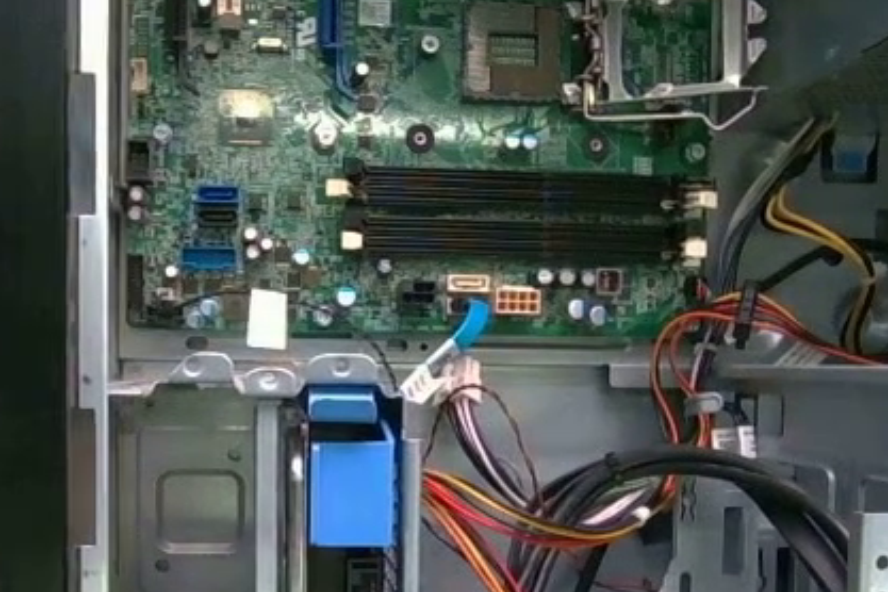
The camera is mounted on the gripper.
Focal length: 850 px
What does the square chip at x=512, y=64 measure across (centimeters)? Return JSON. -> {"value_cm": 4.0}
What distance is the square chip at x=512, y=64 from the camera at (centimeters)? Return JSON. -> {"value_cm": 35.0}
